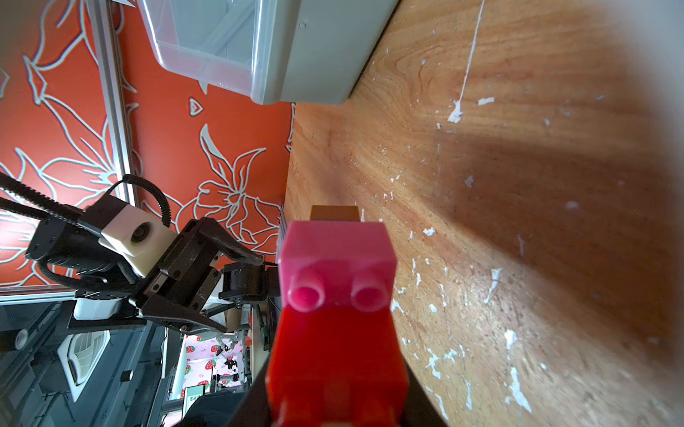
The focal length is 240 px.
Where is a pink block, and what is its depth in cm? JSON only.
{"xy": [338, 260], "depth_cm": 6.8}
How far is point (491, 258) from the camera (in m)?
0.130
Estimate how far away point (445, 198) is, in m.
0.162
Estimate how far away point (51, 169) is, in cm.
58.9
